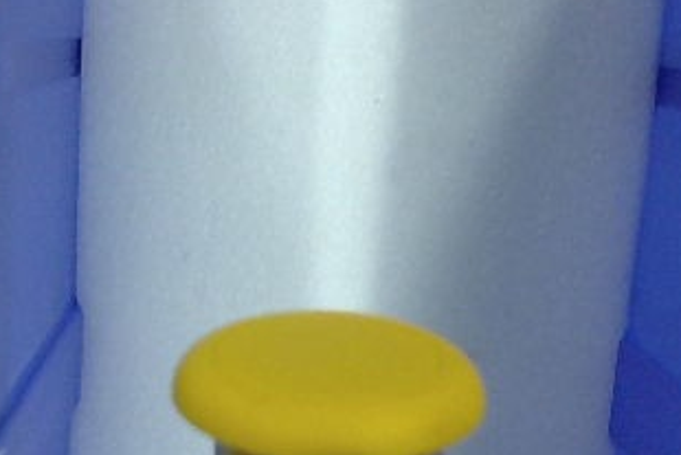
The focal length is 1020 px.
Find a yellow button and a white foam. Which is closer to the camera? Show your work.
Yellow button: pixel (326, 398), depth ≈ 13.5 cm
White foam: pixel (365, 95), depth ≈ 30.9 cm
Compare the depths: 13.5 < 30.9
Closer: yellow button
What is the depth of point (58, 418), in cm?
29.6
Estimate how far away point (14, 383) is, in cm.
24.7
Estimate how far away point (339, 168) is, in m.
0.313
